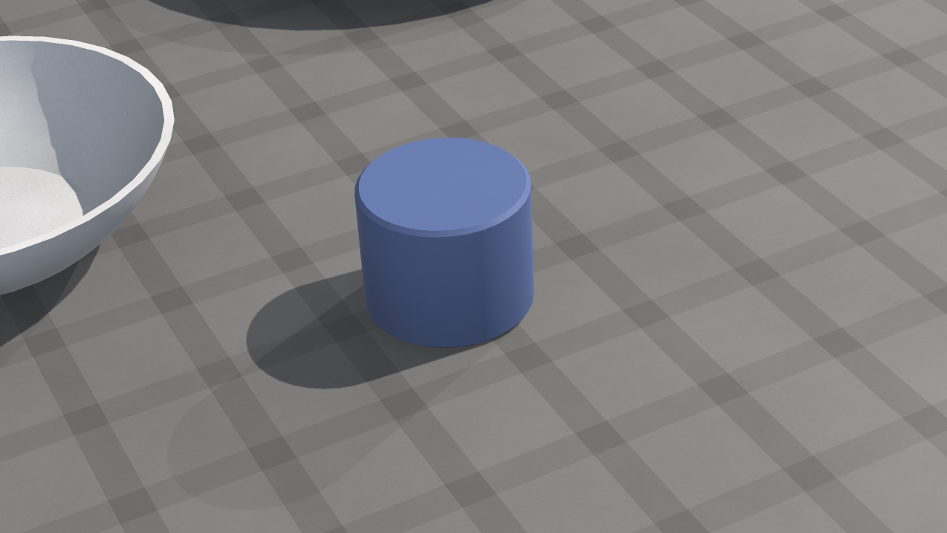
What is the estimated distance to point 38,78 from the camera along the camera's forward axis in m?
0.572

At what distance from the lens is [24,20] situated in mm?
659

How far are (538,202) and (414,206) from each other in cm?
7.9

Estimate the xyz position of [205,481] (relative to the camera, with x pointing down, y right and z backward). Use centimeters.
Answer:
(5.5, -6.9, -45.0)

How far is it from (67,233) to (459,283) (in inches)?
4.30

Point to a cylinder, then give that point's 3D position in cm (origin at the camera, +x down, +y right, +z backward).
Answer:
(445,241), at (-0.7, -0.7, -46.6)

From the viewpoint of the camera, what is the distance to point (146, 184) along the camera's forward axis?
50.7 cm

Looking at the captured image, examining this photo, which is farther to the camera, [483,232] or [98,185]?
[98,185]

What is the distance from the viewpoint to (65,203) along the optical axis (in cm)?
55.0

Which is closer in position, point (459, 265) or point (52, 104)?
point (459, 265)

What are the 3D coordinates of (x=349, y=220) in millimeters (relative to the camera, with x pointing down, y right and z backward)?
(-14, -38, -542)

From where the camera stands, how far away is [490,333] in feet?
1.603

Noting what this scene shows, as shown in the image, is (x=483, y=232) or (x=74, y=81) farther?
(x=74, y=81)

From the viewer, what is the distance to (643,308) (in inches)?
19.70

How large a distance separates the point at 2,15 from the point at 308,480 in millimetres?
295

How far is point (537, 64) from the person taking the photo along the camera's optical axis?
61.5 cm

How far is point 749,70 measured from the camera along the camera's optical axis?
0.606 meters

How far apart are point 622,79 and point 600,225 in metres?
0.088
